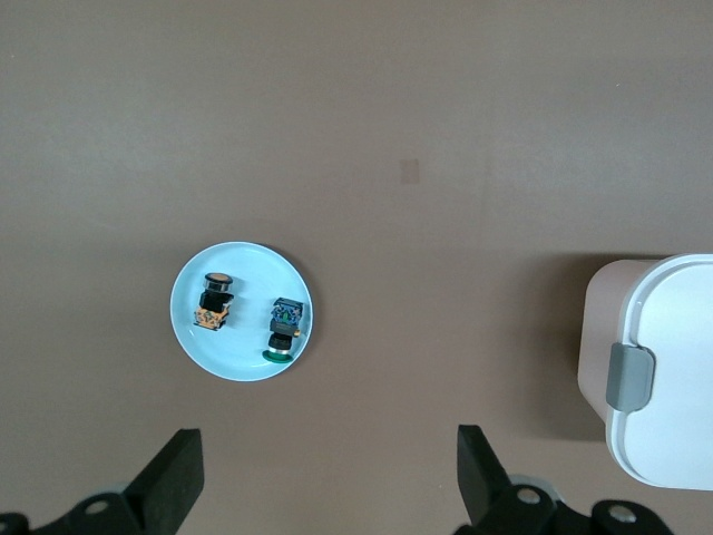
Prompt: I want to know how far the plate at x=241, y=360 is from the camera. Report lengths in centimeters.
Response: 57.9 centimeters.

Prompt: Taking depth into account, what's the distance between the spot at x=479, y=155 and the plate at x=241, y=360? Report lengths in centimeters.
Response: 40.5 centimeters.

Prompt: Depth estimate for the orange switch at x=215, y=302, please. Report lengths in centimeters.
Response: 54.3 centimeters.

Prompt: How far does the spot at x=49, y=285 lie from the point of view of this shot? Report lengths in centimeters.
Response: 57.6 centimeters.

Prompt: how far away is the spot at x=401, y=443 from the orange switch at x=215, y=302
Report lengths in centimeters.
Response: 31.4 centimeters.

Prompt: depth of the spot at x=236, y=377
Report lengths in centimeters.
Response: 56.8 centimeters.

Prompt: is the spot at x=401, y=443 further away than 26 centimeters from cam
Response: Yes.

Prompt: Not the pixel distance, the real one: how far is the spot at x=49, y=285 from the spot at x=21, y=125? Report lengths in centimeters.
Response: 20.7 centimeters.

